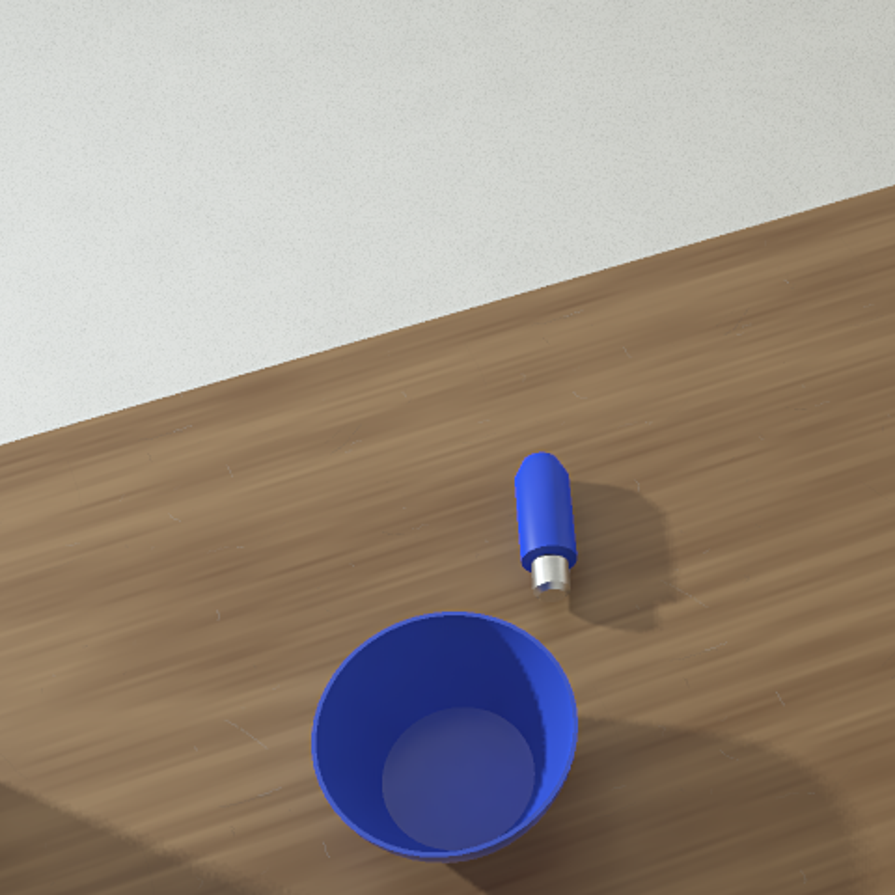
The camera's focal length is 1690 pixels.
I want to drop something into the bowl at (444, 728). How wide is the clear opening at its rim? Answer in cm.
8 cm
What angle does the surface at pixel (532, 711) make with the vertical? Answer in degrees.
28°
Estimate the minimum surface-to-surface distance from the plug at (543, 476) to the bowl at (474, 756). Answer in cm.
3 cm
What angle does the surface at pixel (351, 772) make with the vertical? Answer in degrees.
26°
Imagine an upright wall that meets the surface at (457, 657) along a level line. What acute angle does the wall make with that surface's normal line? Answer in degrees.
66°
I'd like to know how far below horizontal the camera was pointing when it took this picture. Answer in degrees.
54°
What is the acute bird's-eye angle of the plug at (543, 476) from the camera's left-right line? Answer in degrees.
87°
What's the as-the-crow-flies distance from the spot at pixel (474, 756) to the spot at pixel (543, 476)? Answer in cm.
10 cm
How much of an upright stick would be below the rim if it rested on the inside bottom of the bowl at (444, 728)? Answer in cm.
4 cm
